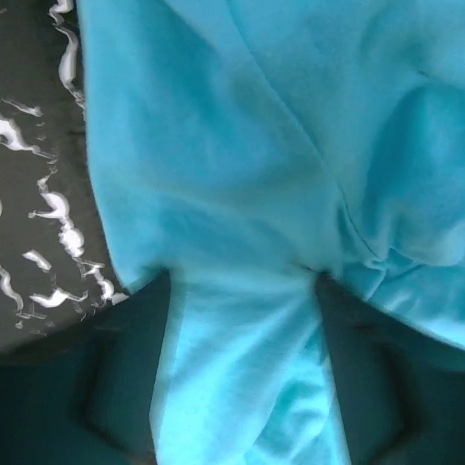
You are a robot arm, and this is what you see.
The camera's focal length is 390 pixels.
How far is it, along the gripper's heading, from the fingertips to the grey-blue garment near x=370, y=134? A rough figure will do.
2 cm.
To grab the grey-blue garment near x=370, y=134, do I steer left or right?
Right.
